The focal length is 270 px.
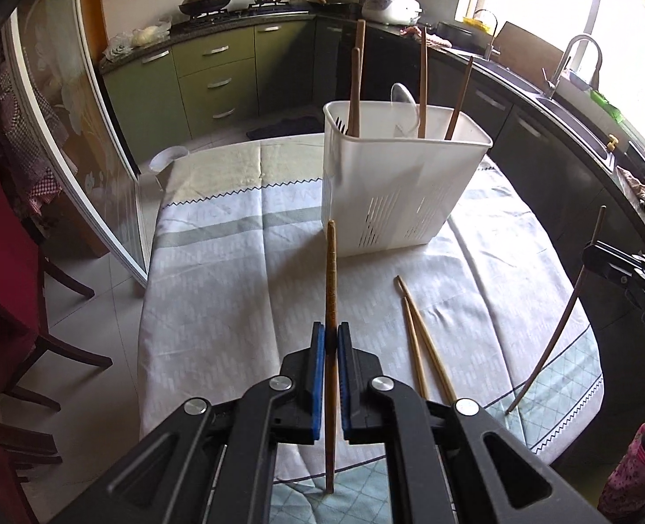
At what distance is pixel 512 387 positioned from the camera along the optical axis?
225mm

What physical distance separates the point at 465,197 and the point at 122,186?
54.78 inches

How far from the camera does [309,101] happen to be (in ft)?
5.579

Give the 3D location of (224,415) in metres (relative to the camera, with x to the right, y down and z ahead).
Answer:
(-0.030, 0.046, 0.068)

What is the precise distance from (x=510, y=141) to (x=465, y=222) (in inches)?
26.59

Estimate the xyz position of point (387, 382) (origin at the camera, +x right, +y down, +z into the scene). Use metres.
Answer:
(0.021, 0.038, 0.079)

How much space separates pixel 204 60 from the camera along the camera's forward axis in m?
1.077

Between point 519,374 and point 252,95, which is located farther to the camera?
point 252,95

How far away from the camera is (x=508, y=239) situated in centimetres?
33.6

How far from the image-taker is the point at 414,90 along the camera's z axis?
0.949m

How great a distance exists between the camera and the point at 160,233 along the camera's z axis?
306 millimetres

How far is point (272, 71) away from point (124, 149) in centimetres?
100.8

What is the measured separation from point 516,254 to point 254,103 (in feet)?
5.605

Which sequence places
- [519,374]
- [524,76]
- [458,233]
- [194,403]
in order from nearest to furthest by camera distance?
[194,403] → [519,374] → [458,233] → [524,76]

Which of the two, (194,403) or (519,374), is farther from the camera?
(519,374)

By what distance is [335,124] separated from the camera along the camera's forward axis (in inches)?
6.89

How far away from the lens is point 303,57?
135.7cm

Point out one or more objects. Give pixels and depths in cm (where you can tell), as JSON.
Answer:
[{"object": "reddish-brown chopstick", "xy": [330, 276]}, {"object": "round table", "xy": [226, 276], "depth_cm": 28.3}, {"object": "sink", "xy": [575, 127]}, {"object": "white utensil basket", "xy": [398, 197], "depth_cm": 22.7}, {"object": "glass sliding door", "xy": [68, 153]}]
